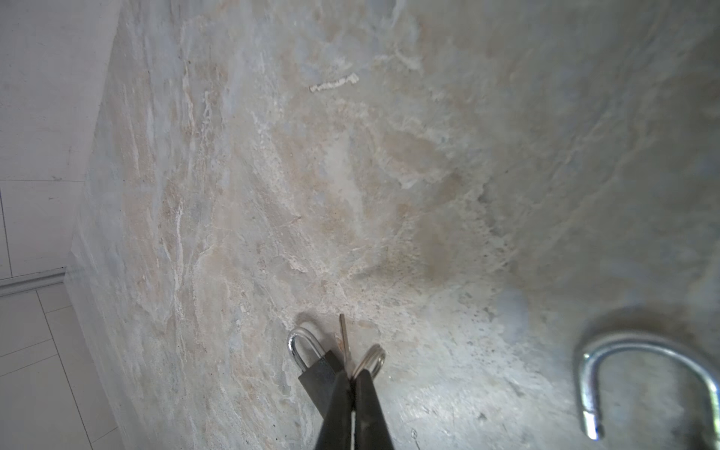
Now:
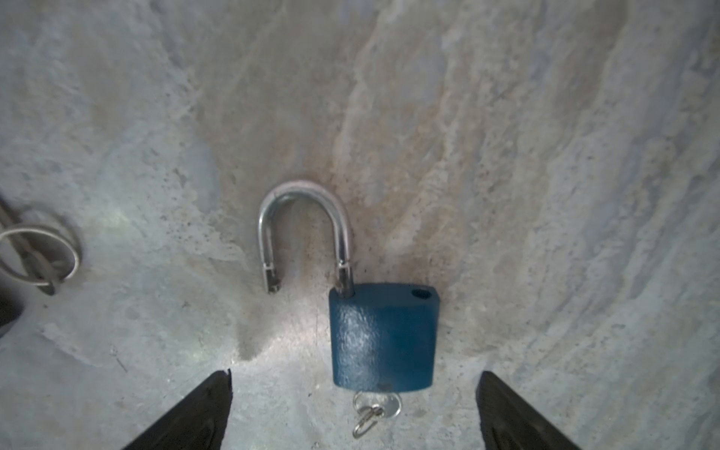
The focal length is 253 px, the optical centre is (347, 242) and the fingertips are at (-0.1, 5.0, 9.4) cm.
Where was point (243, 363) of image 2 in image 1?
out of view
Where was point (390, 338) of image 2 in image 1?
out of view
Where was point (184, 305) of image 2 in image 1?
[480, 417]
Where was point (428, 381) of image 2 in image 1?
out of view
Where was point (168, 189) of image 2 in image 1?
[477, 322]
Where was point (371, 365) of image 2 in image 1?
out of view
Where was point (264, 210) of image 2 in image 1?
[592, 360]
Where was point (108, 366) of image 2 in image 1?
[408, 444]
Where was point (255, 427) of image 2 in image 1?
out of view
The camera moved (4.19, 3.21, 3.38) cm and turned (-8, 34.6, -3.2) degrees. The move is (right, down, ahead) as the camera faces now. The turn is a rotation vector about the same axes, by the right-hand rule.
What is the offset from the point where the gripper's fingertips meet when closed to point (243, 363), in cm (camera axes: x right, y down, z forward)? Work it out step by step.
Same point in image 1: out of view, so can't triangulate
Depth by eye ≈ 10.5 cm
Right of the camera ≈ -4.3 cm
Down from the camera ≈ 4.7 cm
Offset = (right, down, depth) − fingertips = (-4.3, 4.7, 10.5) − (-0.1, 5.0, 9.4) = (-4.2, -0.3, 1.1) cm
If I closed now, would that point be between the fingertips? maybe
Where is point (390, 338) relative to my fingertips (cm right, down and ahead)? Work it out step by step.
Same point in image 1: out of view, so can't triangulate
Depth by eye ≈ 8.5 cm
Right of the camera ≈ 1.4 cm
Down from the camera ≈ 3.0 cm
Offset = (right, down, depth) − fingertips = (1.4, 3.0, 8.5) − (-0.1, 5.0, 9.4) = (1.5, -2.0, -0.9) cm
If I closed now, would that point be between the fingertips? no
